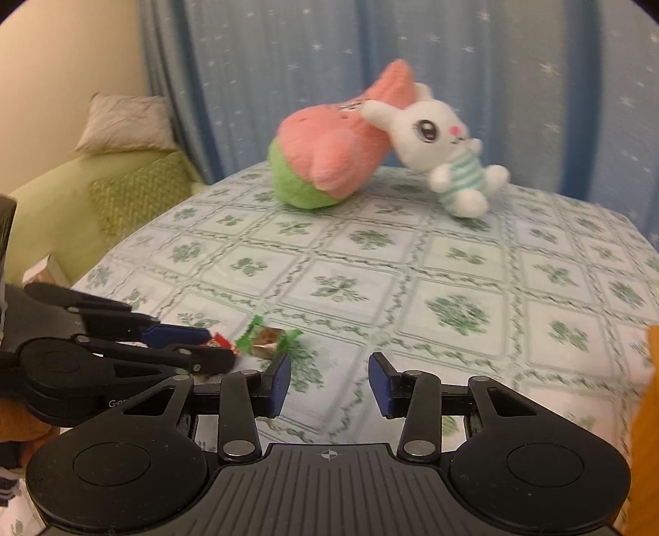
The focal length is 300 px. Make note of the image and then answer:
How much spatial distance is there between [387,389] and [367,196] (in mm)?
356

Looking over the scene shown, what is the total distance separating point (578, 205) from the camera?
381 mm

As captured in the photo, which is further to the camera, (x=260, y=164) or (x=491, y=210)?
(x=260, y=164)

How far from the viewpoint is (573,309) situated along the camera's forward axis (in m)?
0.21

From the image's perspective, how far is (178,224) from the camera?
1.338 ft

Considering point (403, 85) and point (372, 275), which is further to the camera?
point (403, 85)

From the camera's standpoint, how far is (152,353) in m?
0.14

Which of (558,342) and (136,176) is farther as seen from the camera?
(136,176)

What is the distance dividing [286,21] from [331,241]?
712 millimetres

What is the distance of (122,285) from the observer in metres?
0.30

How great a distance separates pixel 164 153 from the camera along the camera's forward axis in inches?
40.67

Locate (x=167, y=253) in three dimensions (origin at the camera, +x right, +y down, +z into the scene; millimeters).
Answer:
(-198, -40, 342)

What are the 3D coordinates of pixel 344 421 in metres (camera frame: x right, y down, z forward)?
(0.010, 0.079, 0.168)

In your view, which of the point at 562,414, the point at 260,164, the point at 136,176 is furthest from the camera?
the point at 136,176

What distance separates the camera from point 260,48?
2.291 feet

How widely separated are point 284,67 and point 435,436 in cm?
90.0

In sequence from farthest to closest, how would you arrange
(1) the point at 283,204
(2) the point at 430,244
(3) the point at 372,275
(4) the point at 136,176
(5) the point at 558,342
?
(4) the point at 136,176 > (1) the point at 283,204 > (2) the point at 430,244 > (3) the point at 372,275 > (5) the point at 558,342

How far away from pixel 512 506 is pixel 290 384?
16.9cm

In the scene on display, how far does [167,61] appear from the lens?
2.960 feet

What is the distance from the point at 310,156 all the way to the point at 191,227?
0.20 meters

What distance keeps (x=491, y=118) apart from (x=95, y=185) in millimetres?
1241

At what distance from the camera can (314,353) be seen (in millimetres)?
210

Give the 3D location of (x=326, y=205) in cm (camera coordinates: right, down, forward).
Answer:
(-0.2, -9.8, 37.2)
